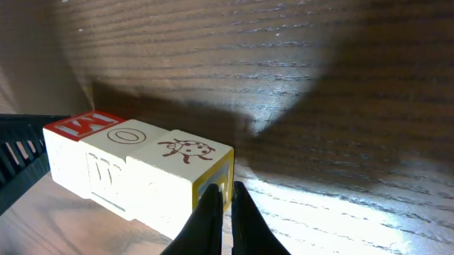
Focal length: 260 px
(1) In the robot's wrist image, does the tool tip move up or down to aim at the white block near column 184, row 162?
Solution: up
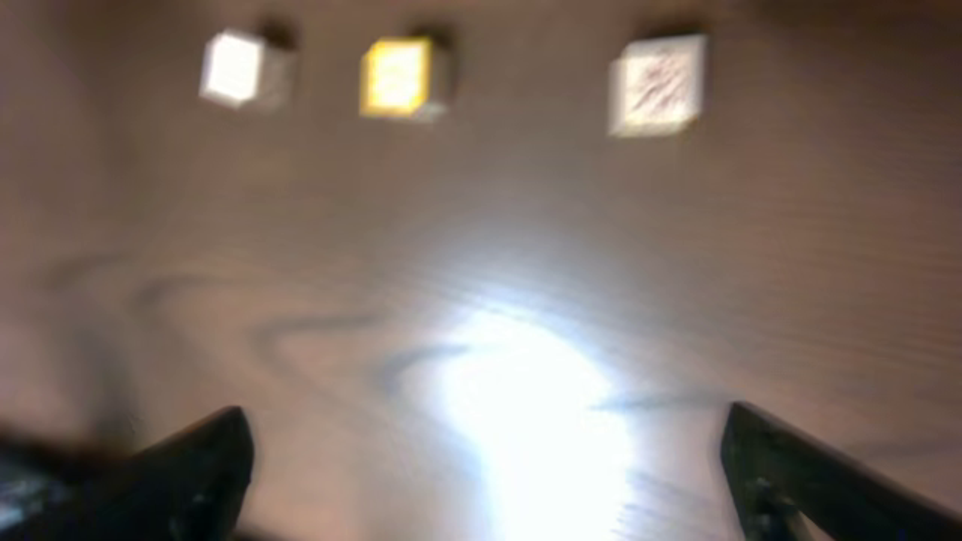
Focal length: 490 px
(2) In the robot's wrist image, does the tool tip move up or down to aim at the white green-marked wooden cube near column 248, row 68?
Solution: up
